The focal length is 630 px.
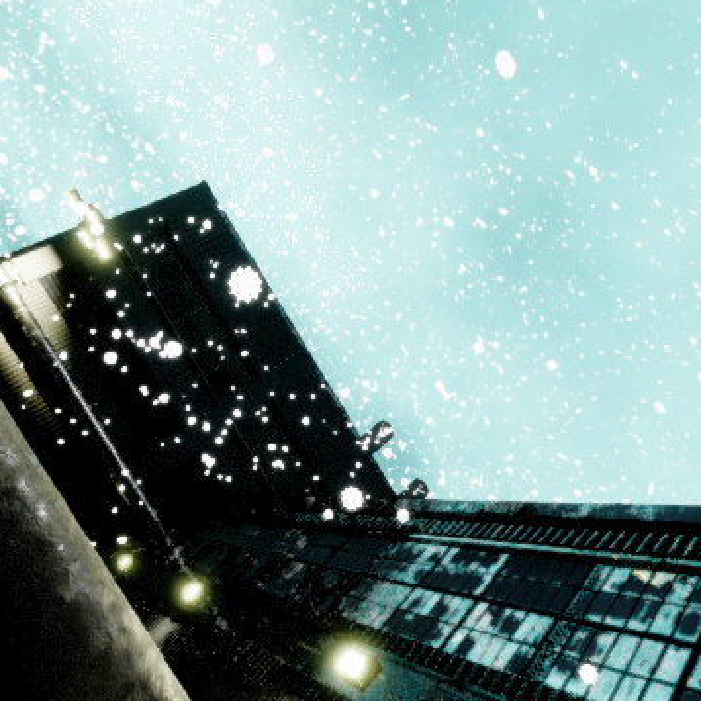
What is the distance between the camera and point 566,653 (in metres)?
5.77

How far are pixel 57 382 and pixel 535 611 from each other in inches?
729

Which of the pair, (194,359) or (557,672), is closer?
(557,672)

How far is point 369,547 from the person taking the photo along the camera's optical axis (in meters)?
10.2

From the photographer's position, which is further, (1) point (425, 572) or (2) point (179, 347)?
(1) point (425, 572)

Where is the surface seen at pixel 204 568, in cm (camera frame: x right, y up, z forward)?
(-285, -429, 1424)

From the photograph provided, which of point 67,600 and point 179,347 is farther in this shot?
point 179,347

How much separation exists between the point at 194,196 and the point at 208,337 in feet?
18.8

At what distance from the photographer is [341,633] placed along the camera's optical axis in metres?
8.17

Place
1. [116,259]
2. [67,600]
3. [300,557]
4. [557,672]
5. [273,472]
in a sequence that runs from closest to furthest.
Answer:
[67,600], [557,672], [300,557], [116,259], [273,472]

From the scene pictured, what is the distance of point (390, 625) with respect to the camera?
7.94m

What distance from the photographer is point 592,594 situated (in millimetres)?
6170

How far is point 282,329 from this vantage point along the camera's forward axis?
26.8 meters

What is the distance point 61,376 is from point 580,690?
1954 centimetres

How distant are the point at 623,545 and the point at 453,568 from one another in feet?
8.12

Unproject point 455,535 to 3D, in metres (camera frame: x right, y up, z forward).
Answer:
(1.42, -2.33, 8.55)

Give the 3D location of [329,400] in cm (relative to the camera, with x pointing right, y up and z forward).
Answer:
(-69, -187, 2725)

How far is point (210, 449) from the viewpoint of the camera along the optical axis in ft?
81.2

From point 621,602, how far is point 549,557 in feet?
4.23

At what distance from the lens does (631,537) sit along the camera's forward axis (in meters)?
6.25

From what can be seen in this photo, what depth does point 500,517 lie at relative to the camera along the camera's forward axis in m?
8.06

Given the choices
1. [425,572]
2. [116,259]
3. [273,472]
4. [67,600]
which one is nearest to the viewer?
[67,600]

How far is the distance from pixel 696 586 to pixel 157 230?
2319cm
